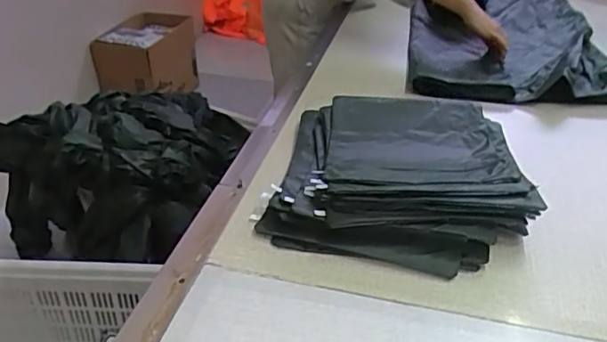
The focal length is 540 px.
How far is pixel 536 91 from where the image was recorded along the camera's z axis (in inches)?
43.85

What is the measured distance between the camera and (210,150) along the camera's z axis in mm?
1475

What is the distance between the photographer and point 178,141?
145.0 cm

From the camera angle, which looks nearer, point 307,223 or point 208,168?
point 307,223

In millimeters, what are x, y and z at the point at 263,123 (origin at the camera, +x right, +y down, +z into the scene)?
(-72, -87, 978)

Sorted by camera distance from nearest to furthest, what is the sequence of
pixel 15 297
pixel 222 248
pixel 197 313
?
pixel 197 313 < pixel 222 248 < pixel 15 297

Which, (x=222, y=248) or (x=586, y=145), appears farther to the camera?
(x=586, y=145)

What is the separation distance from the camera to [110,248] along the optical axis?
140.4cm

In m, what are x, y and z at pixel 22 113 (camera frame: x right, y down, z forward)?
(-0.766, -0.157, 1.462)

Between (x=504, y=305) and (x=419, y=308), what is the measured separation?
101 mm

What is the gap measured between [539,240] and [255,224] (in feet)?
1.24

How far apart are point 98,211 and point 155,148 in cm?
21.3

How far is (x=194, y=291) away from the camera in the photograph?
638 millimetres

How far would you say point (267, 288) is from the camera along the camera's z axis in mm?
646

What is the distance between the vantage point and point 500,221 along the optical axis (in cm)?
69.4

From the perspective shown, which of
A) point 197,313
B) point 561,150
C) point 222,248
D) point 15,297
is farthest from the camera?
point 15,297

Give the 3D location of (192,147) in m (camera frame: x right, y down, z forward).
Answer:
(-0.295, -0.063, 1.426)

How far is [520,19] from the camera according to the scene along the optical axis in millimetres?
1526

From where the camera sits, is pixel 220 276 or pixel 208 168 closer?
pixel 220 276

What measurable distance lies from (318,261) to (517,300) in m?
0.24

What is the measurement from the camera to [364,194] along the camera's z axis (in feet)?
2.32

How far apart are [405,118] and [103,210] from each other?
813mm

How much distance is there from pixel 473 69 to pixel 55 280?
108.7 cm
